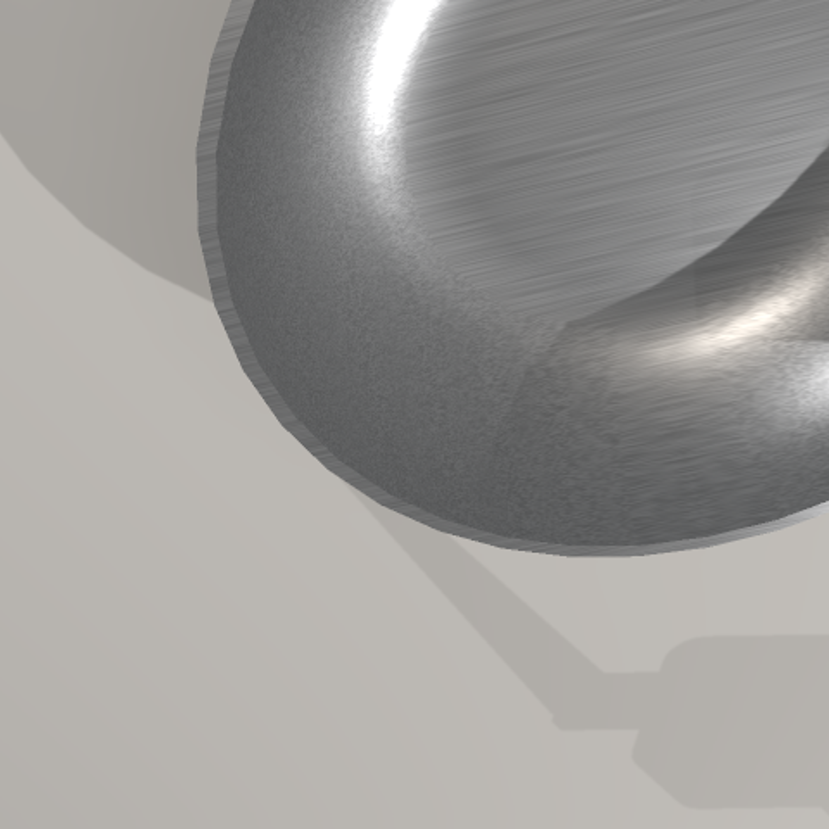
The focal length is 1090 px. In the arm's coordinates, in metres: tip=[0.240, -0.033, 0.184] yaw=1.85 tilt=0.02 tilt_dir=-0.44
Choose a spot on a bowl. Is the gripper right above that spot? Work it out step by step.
Bowl: pixel (605, 254)
Going straight down, the gripper lands at: (292, 161)
Gap right in the picture ≈ 0.061 m
Gap up in the picture ≈ -0.025 m
Picture right, in the arm's axes = (cos(yaw), sin(yaw)) = (cos(1.85), sin(1.85)) = (-0.276, 0.961)
Picture up, in the arm's axes = (-sin(yaw), cos(yaw)) = (-0.961, -0.276)
Move = gap right × picture right + gap up × picture up = 0.061 × (-0.276, 0.961) + (-0.025) × (-0.961, -0.276) = (0.007, 0.066) m
Goal = tip + move = (0.240, -0.033) + (0.007, 0.066) = (0.247, 0.033) m
Distance to move = √(0.007² + 0.066²) = 0.066 m
Lined up (within 0.02 m)? 0.066 ≥ 0.02, so no
